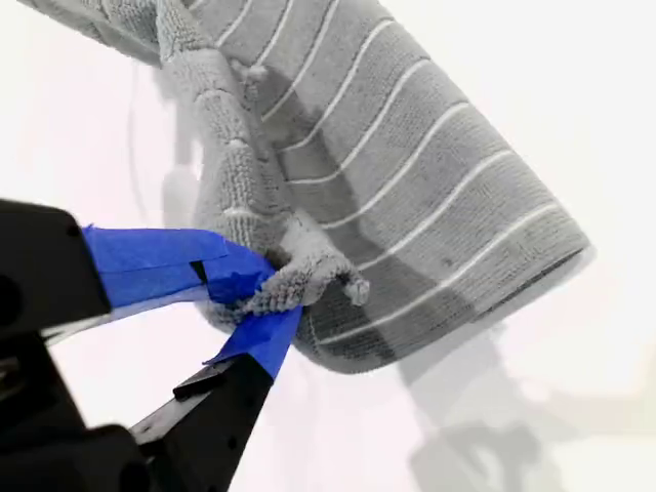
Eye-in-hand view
For the log: distance between the point at <611, 318> and the point at <271, 470>?
[A] 8in
[B] 2in
[C] 16in
[D] 4in
Answer:
A
For the log: distance between the point at <466, 96> and the point at <133, 197>?
[A] 10in
[B] 76in
[C] 38in
[D] 19in
Answer:
A
For the log: distance between the point at <157, 79> and the point at <475, 451>?
[A] 11in
[B] 23in
Answer:
A
What's the distance from my viewpoint to the point at <466, 96>?
[A] 7in
[B] 4in
[C] 15in
Answer:
A
Could you estimate how far the point at <165, 101> is from the camera?
[A] 8in
[B] 12in
Answer:
B
Camera distance of the point at <475, 451>?
[A] 8in
[B] 17in
[C] 12in
[D] 5in
Answer:
A
